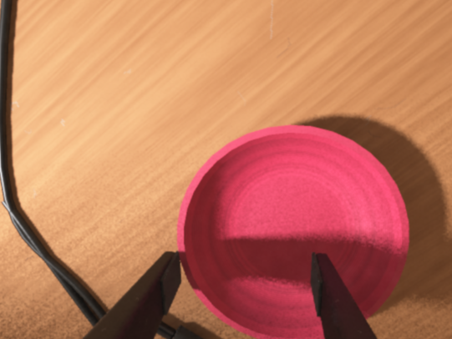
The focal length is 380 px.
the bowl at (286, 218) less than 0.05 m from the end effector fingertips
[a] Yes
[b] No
a
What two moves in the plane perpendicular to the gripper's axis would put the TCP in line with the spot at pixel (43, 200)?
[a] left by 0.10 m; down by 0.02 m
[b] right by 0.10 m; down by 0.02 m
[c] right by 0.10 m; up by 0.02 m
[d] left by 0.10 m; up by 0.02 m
d
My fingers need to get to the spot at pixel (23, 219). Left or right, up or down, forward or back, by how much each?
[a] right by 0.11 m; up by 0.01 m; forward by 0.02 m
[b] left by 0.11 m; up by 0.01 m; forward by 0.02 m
b
